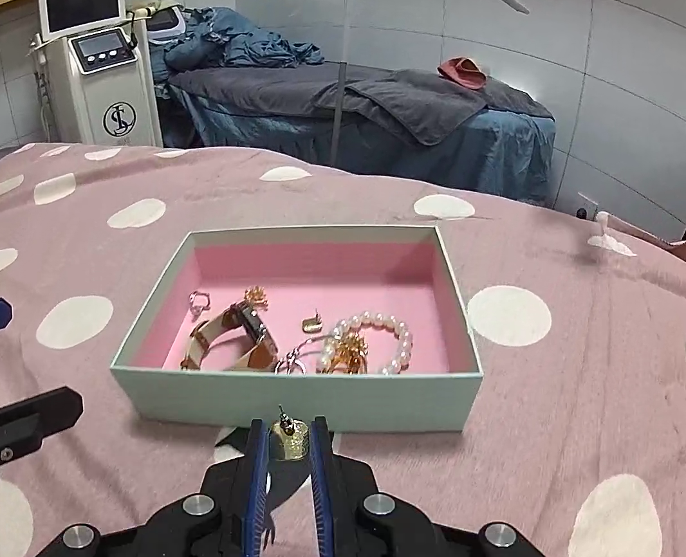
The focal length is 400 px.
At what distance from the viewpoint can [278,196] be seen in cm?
43.9

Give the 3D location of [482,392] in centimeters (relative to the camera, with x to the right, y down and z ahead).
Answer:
(8.8, 6.7, 22.7)

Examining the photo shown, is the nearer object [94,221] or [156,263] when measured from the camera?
[156,263]

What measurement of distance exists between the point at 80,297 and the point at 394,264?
271mm

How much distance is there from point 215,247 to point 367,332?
0.460 ft

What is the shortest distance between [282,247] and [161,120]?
1.69 metres

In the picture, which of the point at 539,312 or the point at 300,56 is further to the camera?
the point at 300,56

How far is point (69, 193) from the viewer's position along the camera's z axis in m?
0.46

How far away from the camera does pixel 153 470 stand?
0.589 ft

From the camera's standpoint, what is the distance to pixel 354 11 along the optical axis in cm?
159.4

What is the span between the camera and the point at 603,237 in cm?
37.9

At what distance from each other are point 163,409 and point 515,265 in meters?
0.30

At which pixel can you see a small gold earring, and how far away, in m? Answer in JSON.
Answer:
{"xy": [290, 444], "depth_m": 0.118}

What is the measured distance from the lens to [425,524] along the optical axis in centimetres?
6.8

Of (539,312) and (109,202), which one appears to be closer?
(539,312)

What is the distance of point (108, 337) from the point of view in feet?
0.84

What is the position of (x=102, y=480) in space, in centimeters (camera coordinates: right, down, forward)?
(-13.1, 10.9, 16.6)

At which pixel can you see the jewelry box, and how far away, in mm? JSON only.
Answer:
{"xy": [298, 403], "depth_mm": 193}

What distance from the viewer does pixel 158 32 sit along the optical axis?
170.0cm
